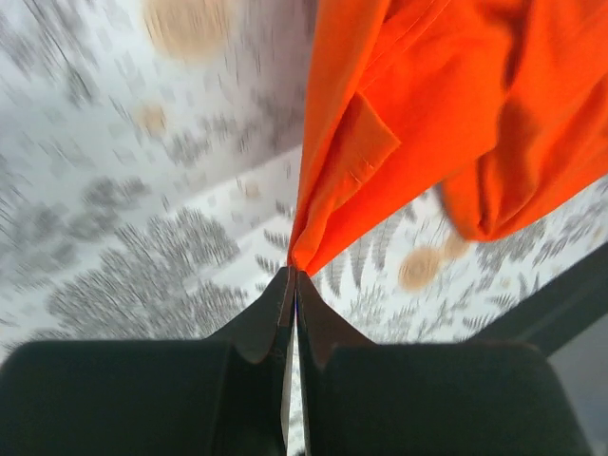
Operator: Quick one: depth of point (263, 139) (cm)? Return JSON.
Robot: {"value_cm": 21.4}
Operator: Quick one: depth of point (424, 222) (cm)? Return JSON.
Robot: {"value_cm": 28.6}
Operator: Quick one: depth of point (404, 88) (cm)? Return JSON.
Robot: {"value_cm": 22.1}
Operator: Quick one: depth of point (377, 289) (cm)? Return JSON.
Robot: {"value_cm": 29.3}
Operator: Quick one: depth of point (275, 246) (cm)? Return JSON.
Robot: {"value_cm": 24.3}
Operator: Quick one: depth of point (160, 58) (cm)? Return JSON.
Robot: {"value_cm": 18.0}
